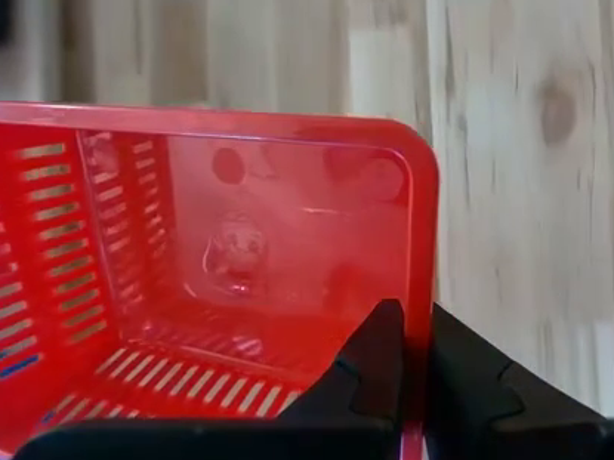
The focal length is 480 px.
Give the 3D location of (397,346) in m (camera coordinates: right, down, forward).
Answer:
(0.015, 0.020, 0.078)

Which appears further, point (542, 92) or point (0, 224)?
point (542, 92)

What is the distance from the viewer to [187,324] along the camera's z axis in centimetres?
18.3

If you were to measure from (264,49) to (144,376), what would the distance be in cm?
20.1

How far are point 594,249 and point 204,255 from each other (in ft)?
0.625

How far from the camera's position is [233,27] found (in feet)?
0.988

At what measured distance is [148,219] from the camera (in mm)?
177

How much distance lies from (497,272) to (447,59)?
4.72 inches

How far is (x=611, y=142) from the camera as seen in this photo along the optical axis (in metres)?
0.228

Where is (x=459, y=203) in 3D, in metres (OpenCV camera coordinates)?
(0.083, -0.014, 0.252)

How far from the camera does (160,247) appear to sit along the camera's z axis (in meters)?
0.179

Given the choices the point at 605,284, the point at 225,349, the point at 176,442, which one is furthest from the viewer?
the point at 605,284

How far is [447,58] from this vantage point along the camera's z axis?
0.258 m

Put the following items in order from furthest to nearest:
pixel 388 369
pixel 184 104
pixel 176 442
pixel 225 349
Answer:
pixel 184 104, pixel 225 349, pixel 388 369, pixel 176 442

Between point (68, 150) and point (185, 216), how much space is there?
0.149 ft

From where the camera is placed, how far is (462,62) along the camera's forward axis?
25.5 centimetres

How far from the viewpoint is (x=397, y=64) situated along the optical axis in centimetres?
26.7

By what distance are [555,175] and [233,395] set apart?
190 millimetres

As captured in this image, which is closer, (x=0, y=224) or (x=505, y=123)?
(x=0, y=224)

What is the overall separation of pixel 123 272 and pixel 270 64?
0.163 meters

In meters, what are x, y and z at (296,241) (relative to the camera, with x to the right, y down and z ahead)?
(-0.003, 0.004, 0.162)

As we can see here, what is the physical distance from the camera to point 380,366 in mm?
71

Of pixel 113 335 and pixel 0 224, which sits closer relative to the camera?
pixel 0 224
